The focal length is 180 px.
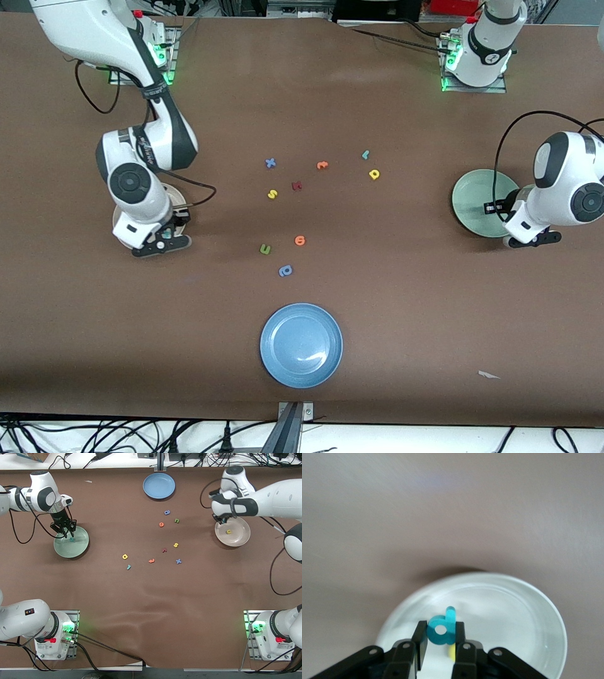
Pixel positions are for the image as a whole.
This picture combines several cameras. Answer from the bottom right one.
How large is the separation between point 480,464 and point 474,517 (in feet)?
0.158

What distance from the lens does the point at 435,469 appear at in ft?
0.532

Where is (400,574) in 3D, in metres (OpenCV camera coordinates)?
(-0.053, 0.008, 0.181)

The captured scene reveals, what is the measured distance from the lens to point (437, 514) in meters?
0.172

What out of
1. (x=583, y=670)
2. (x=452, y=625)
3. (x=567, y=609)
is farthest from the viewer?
(x=583, y=670)

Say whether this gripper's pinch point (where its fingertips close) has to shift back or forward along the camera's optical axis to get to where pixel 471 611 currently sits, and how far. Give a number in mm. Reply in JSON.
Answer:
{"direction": "forward", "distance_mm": 28}

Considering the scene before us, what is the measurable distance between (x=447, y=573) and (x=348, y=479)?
121mm

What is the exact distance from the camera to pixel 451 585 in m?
0.175

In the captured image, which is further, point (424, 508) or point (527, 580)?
point (527, 580)

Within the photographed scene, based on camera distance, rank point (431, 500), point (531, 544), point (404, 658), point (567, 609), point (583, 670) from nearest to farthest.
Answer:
point (404, 658), point (431, 500), point (531, 544), point (567, 609), point (583, 670)

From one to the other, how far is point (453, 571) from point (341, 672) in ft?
0.393

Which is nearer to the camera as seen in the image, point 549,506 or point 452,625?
point 452,625

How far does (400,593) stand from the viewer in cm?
18.5

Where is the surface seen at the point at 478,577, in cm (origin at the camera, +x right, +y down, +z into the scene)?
(2.3, 1.0, 17.3)

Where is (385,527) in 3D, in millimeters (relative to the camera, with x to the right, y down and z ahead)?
(-64, -36, 169)

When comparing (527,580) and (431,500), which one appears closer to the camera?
(431,500)

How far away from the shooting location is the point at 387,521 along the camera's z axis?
16.8 centimetres

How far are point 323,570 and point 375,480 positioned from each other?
0.097 m

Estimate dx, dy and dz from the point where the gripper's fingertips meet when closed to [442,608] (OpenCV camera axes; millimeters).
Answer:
(-1, -17, 22)

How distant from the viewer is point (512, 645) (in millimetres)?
209

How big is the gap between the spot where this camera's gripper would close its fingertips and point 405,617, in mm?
40

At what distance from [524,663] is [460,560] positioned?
108 millimetres

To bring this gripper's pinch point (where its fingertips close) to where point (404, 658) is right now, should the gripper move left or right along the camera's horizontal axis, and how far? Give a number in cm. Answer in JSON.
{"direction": "left", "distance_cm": 1.8}

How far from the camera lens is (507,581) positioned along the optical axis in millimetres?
179

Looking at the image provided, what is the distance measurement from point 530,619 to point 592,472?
6.39 inches

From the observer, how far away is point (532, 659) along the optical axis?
0.214 meters

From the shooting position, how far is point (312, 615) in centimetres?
18.0
